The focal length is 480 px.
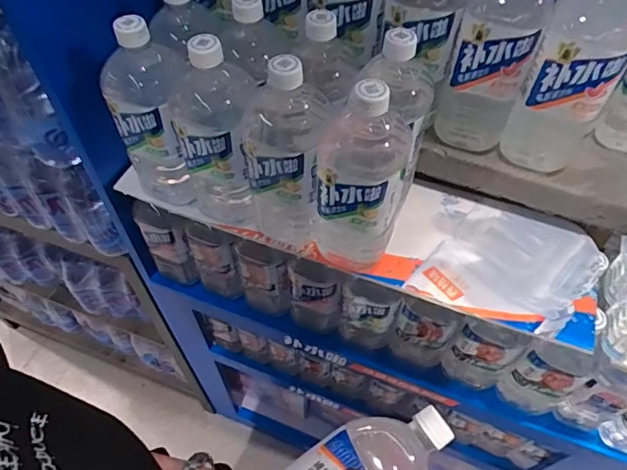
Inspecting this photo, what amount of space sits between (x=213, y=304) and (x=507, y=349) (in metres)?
0.462

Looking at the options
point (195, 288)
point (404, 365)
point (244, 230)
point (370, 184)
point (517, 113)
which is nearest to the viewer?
point (370, 184)

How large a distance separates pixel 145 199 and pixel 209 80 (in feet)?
0.726

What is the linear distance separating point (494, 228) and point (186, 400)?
123.8 centimetres

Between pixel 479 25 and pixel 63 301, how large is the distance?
44.24 inches

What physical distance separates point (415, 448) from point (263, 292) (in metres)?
0.380

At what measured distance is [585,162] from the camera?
0.581 meters

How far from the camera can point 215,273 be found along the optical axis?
2.402 feet

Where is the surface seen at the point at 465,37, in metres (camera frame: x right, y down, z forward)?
(0.151, -0.195, 0.475)

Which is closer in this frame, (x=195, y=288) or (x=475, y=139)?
(x=475, y=139)

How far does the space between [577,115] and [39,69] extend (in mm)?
601

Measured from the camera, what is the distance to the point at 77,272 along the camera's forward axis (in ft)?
3.307

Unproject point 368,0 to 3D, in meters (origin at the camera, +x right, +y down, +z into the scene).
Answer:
(0.056, -0.239, 0.488)

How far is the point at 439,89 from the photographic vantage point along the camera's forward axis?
544 mm

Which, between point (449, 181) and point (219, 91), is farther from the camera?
point (449, 181)

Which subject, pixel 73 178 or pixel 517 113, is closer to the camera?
pixel 517 113

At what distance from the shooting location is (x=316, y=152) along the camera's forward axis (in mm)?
447

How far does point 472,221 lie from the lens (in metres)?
0.601

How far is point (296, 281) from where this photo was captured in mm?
649

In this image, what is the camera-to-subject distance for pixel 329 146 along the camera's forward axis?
1.448 ft

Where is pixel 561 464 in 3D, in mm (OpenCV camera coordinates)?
(392, 363, 760)

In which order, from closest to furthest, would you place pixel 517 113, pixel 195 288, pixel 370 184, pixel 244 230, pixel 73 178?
pixel 370 184 → pixel 517 113 → pixel 244 230 → pixel 73 178 → pixel 195 288

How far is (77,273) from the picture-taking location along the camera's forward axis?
1011 mm
